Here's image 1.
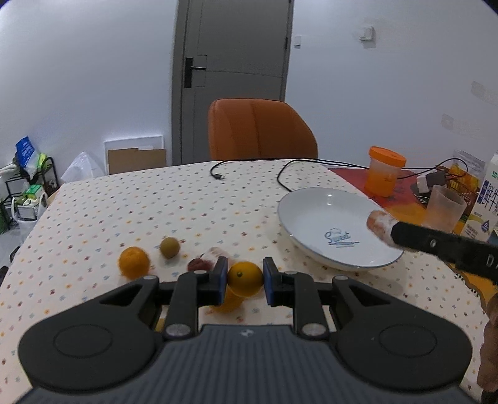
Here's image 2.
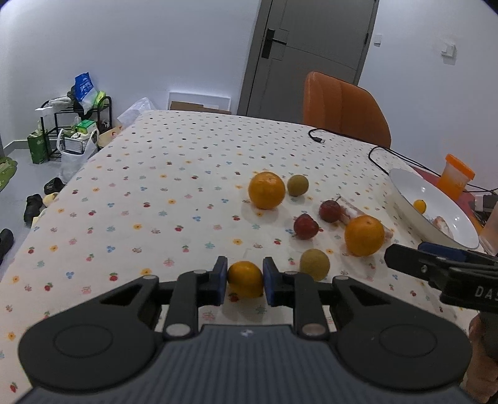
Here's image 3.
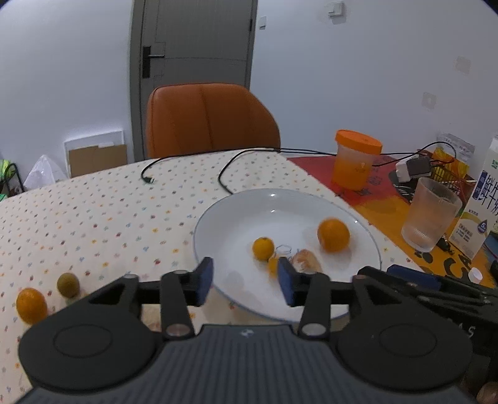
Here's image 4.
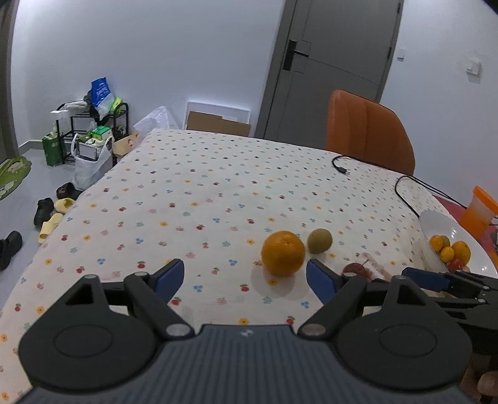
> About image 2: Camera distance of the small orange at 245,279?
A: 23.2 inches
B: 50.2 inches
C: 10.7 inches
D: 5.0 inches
D
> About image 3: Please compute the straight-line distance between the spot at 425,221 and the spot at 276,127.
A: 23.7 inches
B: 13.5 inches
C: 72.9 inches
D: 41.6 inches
A
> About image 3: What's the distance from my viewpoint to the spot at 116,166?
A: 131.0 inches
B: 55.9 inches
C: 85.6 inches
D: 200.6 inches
B
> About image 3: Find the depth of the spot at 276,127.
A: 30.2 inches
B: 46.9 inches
A
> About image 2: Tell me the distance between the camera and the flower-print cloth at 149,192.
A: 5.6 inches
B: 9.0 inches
B
